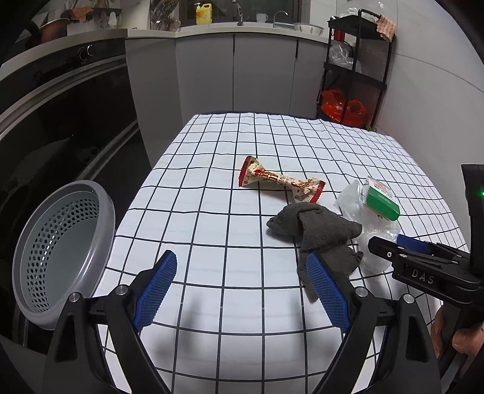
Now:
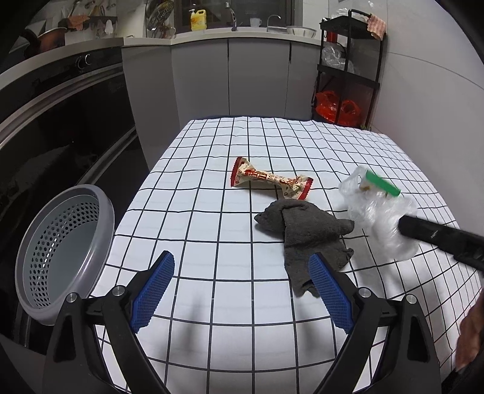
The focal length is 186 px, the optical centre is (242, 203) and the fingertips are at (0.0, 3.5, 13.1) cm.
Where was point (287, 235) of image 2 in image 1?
[305, 239]
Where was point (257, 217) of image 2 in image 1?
[270, 222]
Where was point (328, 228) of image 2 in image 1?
[342, 232]
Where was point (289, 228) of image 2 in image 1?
[308, 232]
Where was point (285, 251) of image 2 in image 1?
[299, 256]
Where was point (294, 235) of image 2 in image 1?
[312, 239]
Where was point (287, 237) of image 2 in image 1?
[305, 241]
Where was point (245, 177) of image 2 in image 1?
[255, 178]
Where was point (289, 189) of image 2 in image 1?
[301, 192]
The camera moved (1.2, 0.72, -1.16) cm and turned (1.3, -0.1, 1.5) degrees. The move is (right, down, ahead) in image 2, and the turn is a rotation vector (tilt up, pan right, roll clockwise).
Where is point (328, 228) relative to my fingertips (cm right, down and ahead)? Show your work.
In image 1: (342, 232)
Lens distortion: too large to triangulate
Estimated depth ≈ 17.9 cm
Right of the camera ≈ 9.0 cm
Down from the camera ≈ 2.6 cm
From the fingertips = (right, down, depth) - fingertips = (9.0, 2.6, 17.9) - (0.0, 3.5, 13.1) = (9.0, -0.9, 4.8) cm
Between the fingers? no
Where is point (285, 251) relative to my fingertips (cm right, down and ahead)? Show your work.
In image 1: (299, 256)
Lens distortion: small
Corrected for the turn = (299, 256) rotated by (-1.3, 0.1, -1.5) degrees = (301, 259)
Parallax in x = 301 - 285 = 16 px
Pixels from centre = 301 - 242 = 59 px
Depth = (focal length · move right - pixels from centre · move ahead) / parallax = (186 · 1.2 - 59 · (-1.16)) / 16 = (223.2 - (-68.44)) / 16 = 291.64 / 16 = 18.2 cm
Right of the camera ≈ 4.4 cm
Down from the camera ≈ 5.0 cm
From the fingertips = (right, down, depth) - fingertips = (4.4, 5.0, 18.2) - (0.0, 3.5, 13.1) = (4.4, 1.5, 5.1) cm
Between the fingers? no
